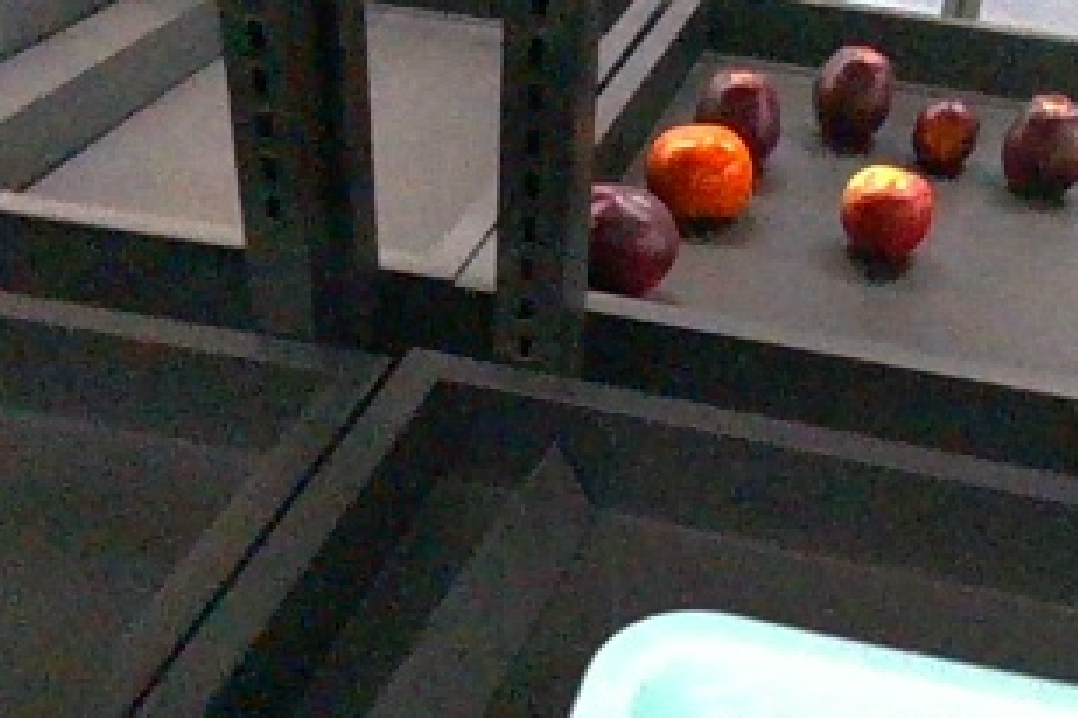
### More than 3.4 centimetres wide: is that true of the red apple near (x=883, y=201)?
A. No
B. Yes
B

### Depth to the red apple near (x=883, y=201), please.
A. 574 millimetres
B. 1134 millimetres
B

